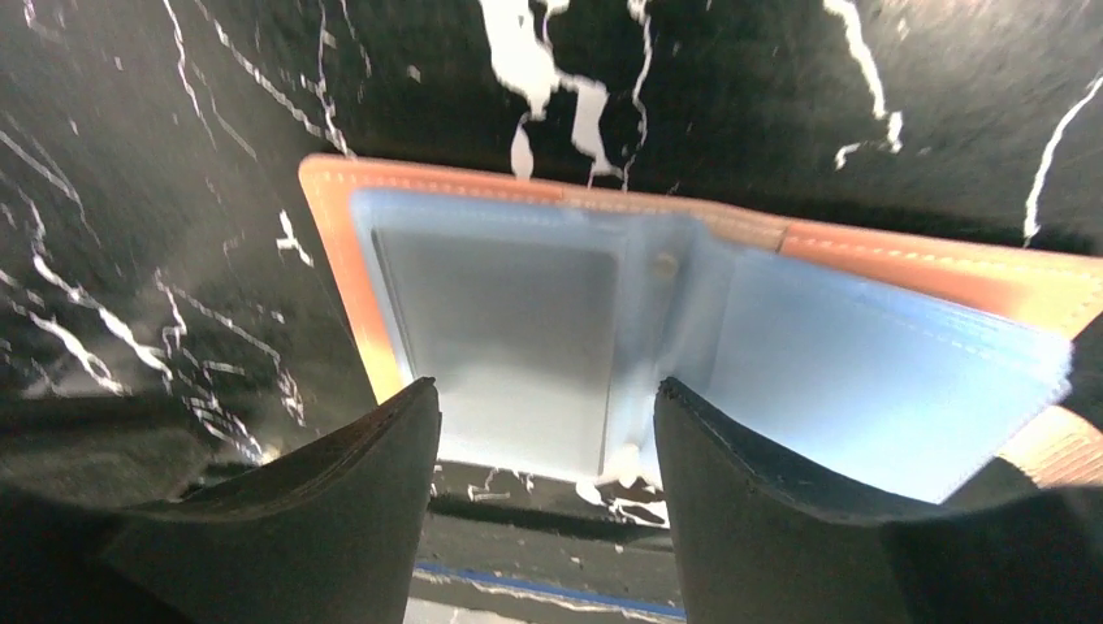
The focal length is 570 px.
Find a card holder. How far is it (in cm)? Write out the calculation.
Position in the image: (553, 304)
Opposite edges: (384, 325), (1066, 387)
Size in pixels = sqrt((1066 - 384)**2 + (387 - 325)**2) = 685 px
Actual size ~ 16.2 cm
Depth = focal length * actual size / size in pixels = 570 * 16.2 / 685 = 13.5 cm
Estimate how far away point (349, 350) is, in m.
0.174
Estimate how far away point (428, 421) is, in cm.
13.5
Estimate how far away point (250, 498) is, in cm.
7.2
